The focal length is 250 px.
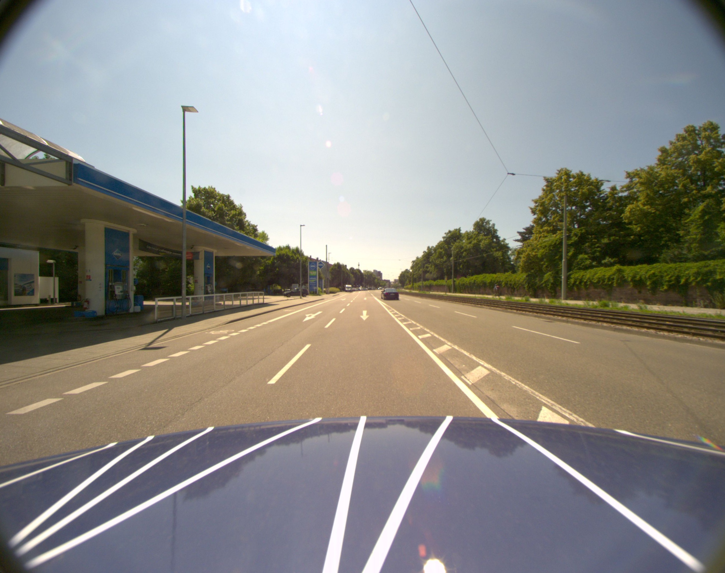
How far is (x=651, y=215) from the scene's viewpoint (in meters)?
22.7

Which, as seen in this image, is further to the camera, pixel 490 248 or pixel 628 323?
pixel 490 248

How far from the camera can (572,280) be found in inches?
989

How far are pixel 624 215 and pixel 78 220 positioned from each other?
38.9 meters

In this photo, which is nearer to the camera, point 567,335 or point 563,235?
point 567,335

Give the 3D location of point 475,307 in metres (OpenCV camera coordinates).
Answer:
(8.67, 1.43, 19.88)

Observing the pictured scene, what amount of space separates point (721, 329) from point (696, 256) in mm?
12279

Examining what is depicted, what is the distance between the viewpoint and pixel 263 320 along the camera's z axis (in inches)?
539

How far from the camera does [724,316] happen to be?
1265 centimetres

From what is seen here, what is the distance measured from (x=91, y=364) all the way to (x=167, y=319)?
7707mm

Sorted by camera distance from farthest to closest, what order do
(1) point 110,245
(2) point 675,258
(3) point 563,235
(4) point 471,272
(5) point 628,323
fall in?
(4) point 471,272 → (3) point 563,235 → (2) point 675,258 → (1) point 110,245 → (5) point 628,323

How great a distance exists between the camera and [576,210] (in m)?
28.6

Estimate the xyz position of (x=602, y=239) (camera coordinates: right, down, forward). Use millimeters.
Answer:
(23959, -5036, 25544)

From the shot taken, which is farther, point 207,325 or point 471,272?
point 471,272

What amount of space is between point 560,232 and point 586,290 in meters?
7.72

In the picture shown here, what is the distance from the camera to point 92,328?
34.5 ft

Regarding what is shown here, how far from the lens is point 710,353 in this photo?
21.0 feet

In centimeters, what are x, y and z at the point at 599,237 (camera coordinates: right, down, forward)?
(2392, -528, 2588)

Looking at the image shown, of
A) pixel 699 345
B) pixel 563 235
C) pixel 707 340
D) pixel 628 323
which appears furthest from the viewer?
pixel 563 235

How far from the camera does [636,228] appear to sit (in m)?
24.3

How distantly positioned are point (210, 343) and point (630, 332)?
14.6 metres

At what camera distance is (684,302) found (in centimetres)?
1677

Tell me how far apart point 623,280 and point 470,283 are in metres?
27.6
